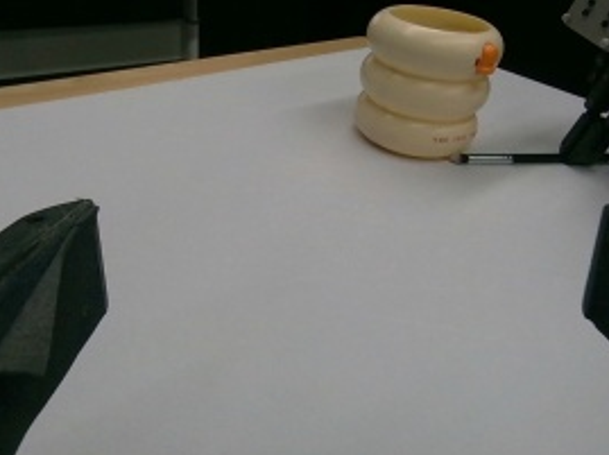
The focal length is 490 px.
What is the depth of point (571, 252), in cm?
30.8
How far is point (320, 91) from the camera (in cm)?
50.2
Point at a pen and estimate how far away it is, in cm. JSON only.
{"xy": [519, 159], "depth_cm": 40.4}
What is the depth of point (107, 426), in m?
0.179
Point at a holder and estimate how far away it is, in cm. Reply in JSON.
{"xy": [426, 82], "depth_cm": 35.2}
